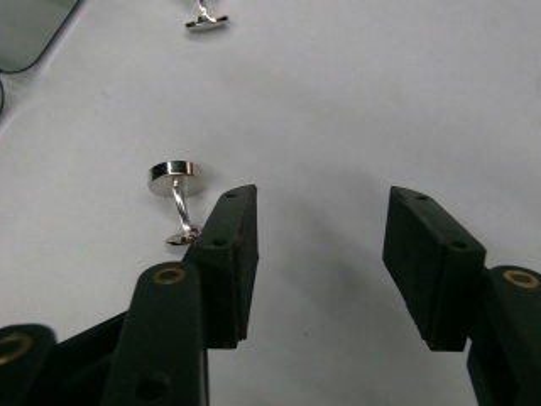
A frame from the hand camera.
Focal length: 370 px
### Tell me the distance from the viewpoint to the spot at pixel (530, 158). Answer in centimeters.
12.9 cm

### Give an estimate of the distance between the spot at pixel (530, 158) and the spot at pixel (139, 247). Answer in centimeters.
14.4 cm

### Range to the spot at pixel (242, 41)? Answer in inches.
5.8 in

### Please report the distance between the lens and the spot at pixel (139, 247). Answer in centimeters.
13.0 cm

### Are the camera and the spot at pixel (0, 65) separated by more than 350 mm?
no

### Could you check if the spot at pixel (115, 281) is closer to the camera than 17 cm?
yes

